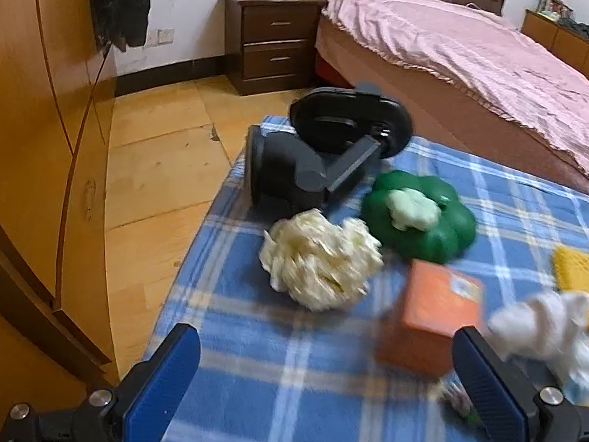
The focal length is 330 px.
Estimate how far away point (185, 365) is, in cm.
9.5
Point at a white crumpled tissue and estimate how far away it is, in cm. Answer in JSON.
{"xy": [543, 324], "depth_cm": 16.9}
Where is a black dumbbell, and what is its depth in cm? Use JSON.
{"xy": [287, 164], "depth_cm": 22.6}
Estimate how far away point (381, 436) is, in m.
0.157
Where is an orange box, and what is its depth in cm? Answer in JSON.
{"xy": [432, 324], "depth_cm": 15.2}
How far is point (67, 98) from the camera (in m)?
0.542
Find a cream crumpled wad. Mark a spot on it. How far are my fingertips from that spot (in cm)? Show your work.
Where the fingertips would meet: pixel (327, 322), depth ≈ 13.1 cm
Cream crumpled wad: pixel (322, 265), depth ≈ 18.4 cm
Forward = object depth - fingertip depth = 18.4 - 13.1 = 5.3 cm
Right of the fingertips ≈ -0.3 cm
Down from the fingertips ≈ -1.8 cm
Straight-line distance = √(forward² + right² + down²) = √(5.3² + (-0.3)² + (-1.8)²) = 5.6 cm
